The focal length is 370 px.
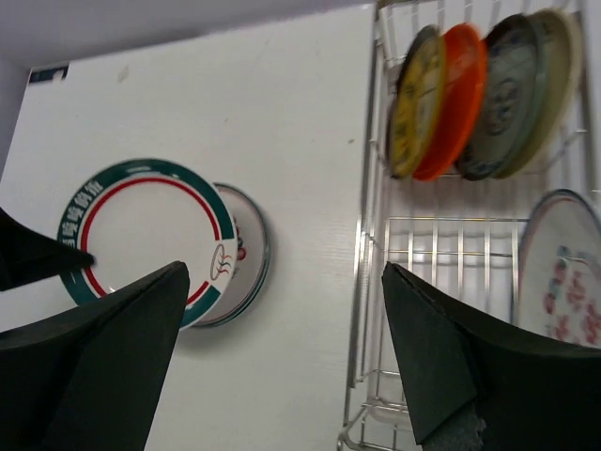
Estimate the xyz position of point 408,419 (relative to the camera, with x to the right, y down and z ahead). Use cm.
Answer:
(11.7, 20.6, 39.8)

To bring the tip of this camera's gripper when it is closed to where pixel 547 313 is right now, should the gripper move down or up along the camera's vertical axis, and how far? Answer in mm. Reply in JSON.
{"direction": "down", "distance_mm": 54}

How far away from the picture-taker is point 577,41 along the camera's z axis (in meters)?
0.27

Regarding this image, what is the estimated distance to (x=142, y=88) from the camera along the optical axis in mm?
657

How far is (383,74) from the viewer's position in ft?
1.59

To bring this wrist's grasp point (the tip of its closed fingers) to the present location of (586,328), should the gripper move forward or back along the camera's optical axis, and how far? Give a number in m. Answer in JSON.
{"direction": "forward", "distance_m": 0.102}

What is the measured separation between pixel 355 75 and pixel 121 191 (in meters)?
0.35

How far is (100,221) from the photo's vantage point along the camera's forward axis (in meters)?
0.42

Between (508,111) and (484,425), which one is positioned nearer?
(484,425)

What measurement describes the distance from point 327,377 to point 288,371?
4.9cm

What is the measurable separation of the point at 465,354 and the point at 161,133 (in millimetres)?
629

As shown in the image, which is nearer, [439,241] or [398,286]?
[398,286]

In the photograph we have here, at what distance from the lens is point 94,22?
64.9 cm

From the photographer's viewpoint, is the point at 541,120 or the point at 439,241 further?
the point at 439,241

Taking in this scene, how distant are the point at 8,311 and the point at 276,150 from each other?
0.55m

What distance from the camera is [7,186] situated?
717mm

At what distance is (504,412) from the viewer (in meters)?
0.07

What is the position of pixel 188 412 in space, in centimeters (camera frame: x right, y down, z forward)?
(-14.9, 24.0, 48.3)

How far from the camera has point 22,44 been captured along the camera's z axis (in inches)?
28.57

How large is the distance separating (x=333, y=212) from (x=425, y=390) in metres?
0.39

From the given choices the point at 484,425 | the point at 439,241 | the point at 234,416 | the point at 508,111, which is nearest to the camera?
the point at 484,425

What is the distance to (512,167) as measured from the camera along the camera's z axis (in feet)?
1.08

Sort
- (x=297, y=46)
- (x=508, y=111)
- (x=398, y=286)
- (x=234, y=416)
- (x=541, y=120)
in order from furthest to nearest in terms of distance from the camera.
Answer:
(x=297, y=46), (x=234, y=416), (x=508, y=111), (x=541, y=120), (x=398, y=286)

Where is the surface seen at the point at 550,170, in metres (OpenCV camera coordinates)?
(0.277, -0.067, 0.403)

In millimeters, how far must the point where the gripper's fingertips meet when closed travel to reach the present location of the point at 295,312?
330

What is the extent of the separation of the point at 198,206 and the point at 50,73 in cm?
60.5

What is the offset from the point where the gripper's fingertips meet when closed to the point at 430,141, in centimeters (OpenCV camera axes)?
(12.5, -9.9, 18.6)
